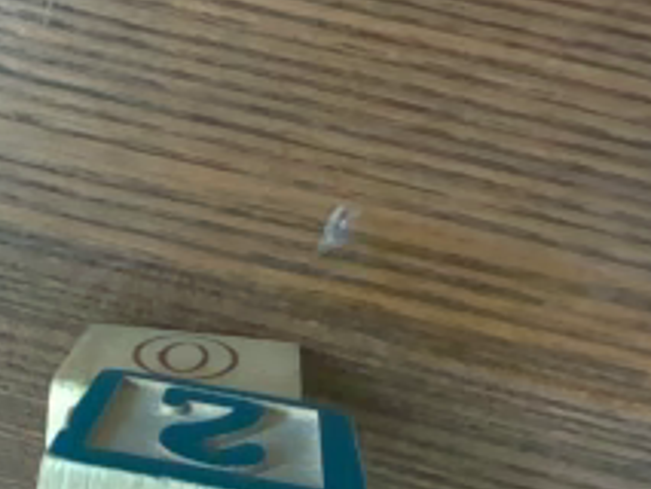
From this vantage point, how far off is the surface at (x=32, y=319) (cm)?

14.4 cm

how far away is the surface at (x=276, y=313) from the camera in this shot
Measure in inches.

5.7 in

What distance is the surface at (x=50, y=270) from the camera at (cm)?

14.3 cm

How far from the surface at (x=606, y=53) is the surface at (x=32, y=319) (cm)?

9.0 cm

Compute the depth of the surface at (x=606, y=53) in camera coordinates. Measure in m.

0.142 m

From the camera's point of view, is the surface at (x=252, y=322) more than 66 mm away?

yes

